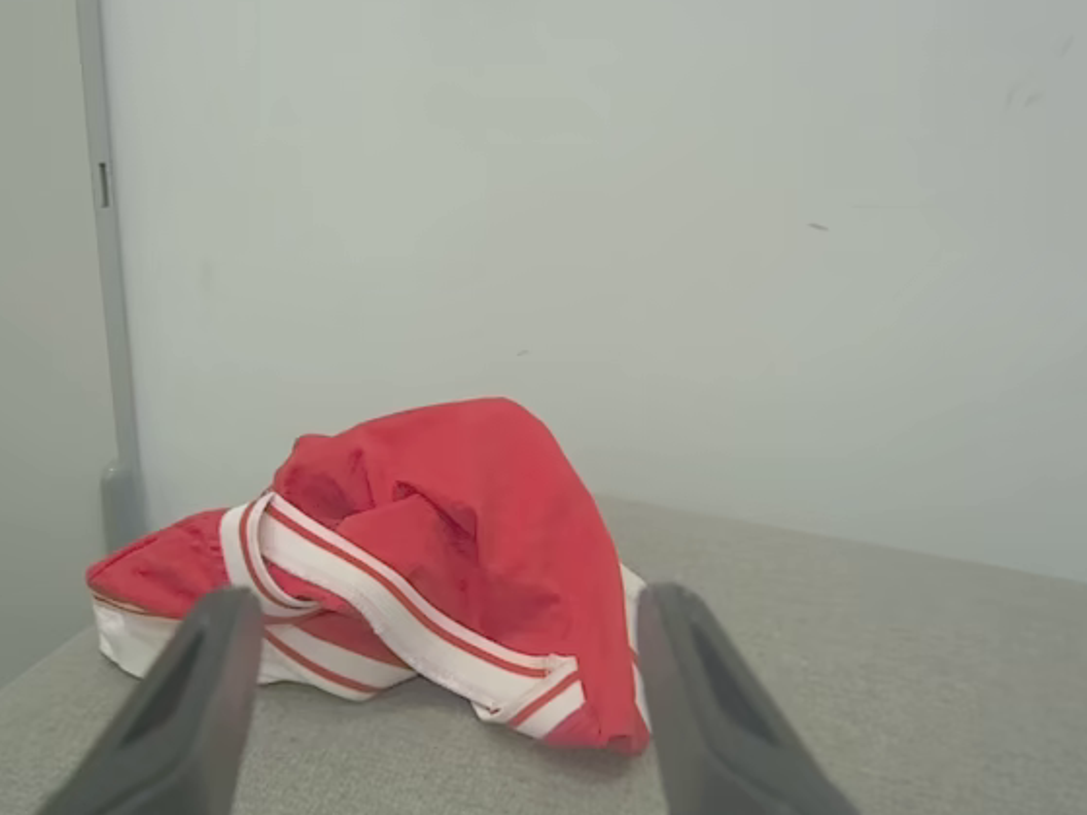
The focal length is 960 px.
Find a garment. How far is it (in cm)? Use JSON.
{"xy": [411, 568], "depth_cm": 34.8}
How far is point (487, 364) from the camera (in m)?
0.783
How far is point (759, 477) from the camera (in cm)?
73.6
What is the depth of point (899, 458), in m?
0.695
